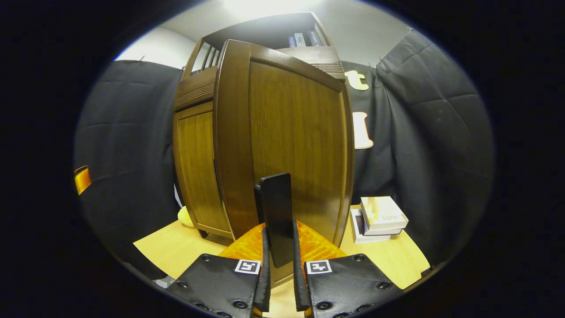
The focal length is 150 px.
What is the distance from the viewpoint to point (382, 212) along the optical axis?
0.46 m

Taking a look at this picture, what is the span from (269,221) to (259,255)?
41mm

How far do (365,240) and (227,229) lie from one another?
0.53 metres

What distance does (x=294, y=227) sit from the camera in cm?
11.7

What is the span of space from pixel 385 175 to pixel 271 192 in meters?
1.14

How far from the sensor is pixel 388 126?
2.887 ft

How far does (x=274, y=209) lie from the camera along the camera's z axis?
11.6 cm

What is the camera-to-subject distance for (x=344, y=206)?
31.7 cm

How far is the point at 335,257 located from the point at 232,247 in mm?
73

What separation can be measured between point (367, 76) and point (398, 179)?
42.14 inches

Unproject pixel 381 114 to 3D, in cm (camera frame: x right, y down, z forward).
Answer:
(80.8, -44.5, 89.4)

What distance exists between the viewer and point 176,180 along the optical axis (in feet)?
2.89

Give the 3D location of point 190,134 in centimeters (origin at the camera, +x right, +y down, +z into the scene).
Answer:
(-29.2, -9.7, 37.1)

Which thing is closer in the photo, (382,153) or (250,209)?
(250,209)

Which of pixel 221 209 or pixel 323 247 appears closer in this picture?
pixel 323 247

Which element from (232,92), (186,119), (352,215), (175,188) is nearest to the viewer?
(232,92)

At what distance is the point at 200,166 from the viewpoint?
1.265 ft

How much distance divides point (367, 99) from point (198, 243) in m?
1.53

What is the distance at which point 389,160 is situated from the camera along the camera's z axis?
892 mm

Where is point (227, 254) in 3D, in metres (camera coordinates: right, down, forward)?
(-0.037, 0.071, 0.071)

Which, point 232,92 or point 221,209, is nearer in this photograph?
point 232,92

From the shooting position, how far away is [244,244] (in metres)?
0.09

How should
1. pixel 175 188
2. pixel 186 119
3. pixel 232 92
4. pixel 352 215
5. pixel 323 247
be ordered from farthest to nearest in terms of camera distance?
pixel 175 188 → pixel 352 215 → pixel 186 119 → pixel 232 92 → pixel 323 247
